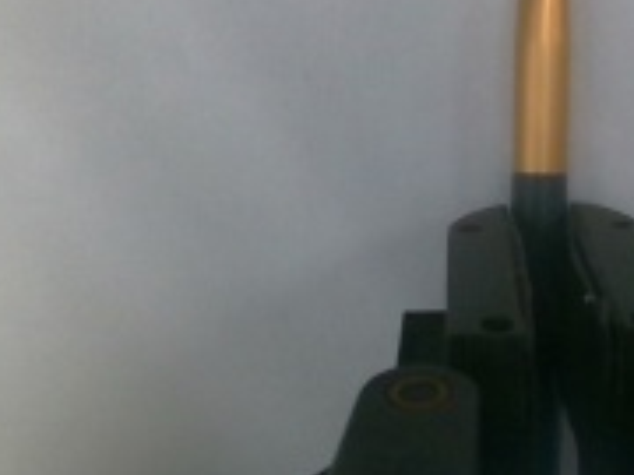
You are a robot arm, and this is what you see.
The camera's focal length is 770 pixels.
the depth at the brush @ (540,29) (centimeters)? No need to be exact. 10
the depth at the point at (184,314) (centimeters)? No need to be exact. 13
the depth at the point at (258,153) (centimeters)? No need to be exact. 12
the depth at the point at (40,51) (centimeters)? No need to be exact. 13
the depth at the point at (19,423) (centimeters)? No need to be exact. 14
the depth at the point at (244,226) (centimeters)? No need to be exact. 12
